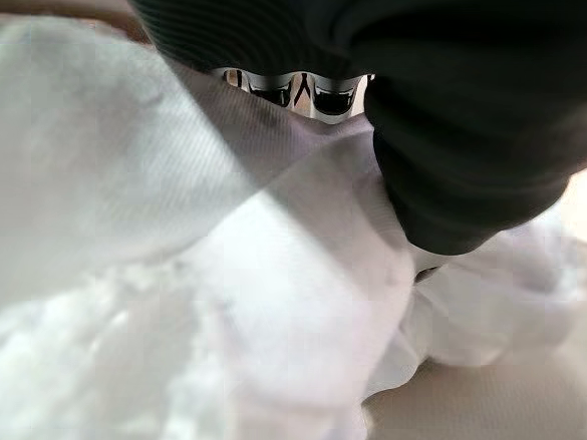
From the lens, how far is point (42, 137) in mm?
78

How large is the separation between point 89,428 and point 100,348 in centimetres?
1.8

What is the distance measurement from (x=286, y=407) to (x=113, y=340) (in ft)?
0.14

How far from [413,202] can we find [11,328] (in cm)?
9.9

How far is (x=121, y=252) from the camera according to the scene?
7.6cm

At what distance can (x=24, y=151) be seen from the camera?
0.08 m

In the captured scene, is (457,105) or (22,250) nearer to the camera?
(457,105)

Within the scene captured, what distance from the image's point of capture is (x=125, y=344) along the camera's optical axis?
0.07 m

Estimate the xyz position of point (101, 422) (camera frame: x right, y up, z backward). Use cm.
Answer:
(-4.4, -4.7, -7.0)

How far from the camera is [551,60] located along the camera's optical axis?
0.04 metres

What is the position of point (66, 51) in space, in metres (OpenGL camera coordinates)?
(-0.053, 0.039, -0.075)

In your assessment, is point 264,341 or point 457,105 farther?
point 264,341

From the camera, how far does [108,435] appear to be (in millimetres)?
70

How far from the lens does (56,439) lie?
0.232 ft

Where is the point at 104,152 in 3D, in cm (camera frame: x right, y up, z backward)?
(-4.6, 1.6, -7.8)

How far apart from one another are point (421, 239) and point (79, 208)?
0.09m

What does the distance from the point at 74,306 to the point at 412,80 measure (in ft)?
0.28

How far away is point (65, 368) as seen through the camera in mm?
72

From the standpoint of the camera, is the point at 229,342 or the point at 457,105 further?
the point at 229,342

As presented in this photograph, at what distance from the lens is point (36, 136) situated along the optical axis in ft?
0.26

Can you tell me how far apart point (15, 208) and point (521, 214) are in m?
0.12
